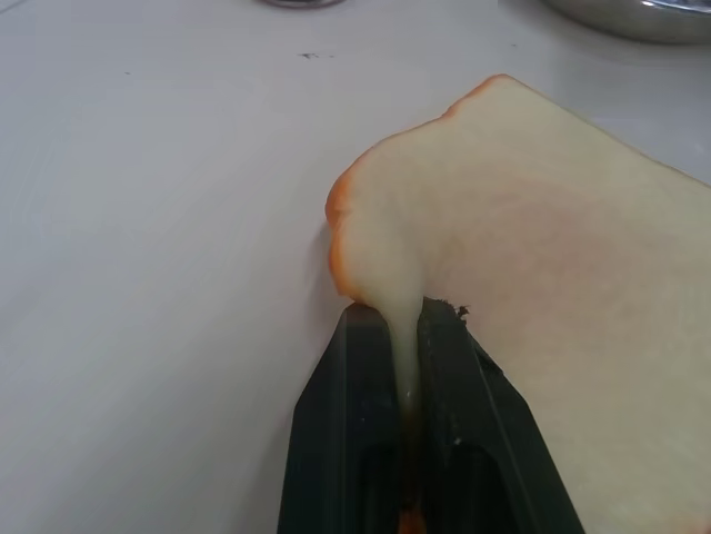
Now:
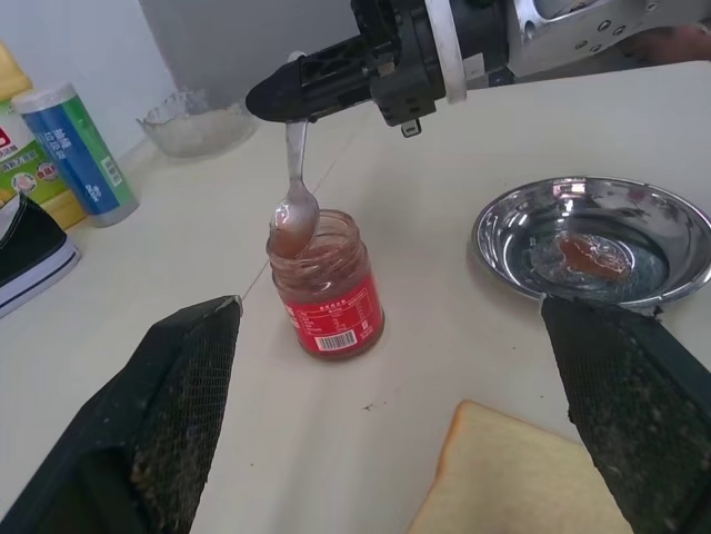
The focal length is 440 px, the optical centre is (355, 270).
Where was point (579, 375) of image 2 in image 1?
on the gripper
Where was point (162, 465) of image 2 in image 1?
on the gripper
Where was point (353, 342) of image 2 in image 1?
out of view
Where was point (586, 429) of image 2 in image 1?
on the gripper
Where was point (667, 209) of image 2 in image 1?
out of view
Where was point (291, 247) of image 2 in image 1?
out of view
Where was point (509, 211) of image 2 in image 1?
out of view
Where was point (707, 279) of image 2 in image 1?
out of view
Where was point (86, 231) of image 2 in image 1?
out of view
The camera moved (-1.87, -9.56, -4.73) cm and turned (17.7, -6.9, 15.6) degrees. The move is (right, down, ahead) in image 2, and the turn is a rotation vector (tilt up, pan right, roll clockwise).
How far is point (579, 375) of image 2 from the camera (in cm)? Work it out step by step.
Match in image 1: it moves with the camera, so can't triangulate
Depth ≈ 8.6 cm
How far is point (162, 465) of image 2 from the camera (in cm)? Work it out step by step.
Match in image 1: it moves with the camera, so can't triangulate
Depth ≈ 6.2 cm
